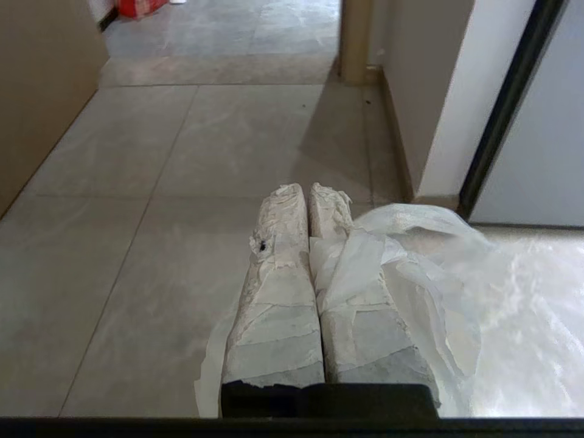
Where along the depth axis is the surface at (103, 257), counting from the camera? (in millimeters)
945 millimeters
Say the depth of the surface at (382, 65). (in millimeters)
1408 millimeters
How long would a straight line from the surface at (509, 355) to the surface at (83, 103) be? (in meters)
1.51 meters
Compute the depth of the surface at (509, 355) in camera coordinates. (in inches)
30 inches
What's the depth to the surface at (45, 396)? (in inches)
28 inches
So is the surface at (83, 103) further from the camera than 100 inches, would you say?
no
